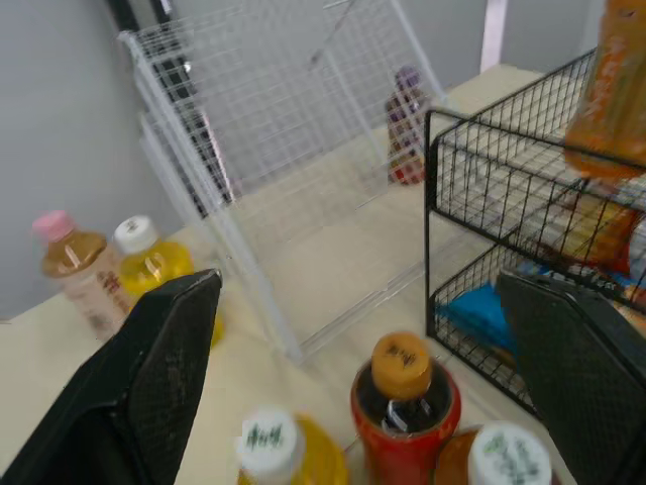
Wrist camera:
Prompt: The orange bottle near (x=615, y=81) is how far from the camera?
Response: Close to 23.0 centimeters.

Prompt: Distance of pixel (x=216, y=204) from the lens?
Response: About 31.1 centimeters.

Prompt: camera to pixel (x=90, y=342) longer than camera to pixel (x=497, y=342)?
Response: Yes.

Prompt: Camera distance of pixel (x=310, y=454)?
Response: Its depth is about 19.5 centimeters.

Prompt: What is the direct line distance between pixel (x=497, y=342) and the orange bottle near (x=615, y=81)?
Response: Approximately 19.3 centimeters.

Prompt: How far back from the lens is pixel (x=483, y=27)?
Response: It's 91.0 centimeters away.

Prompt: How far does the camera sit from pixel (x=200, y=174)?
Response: Pixel (x=200, y=174) sits about 30.6 centimeters away.

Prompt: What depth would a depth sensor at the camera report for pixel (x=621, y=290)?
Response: Its depth is about 28.8 centimeters.

